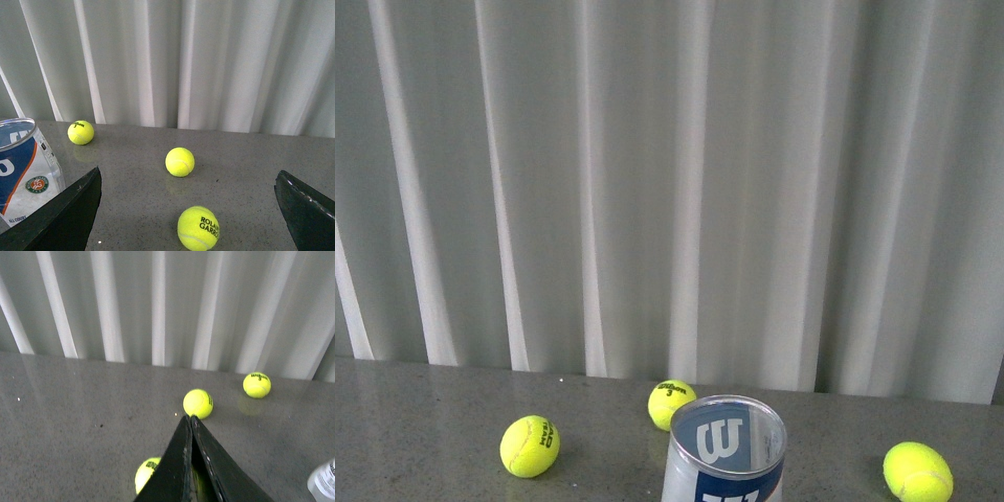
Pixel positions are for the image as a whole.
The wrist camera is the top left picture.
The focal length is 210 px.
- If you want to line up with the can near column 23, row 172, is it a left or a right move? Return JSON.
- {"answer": "left"}
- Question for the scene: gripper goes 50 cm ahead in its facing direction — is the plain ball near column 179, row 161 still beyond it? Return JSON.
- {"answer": false}
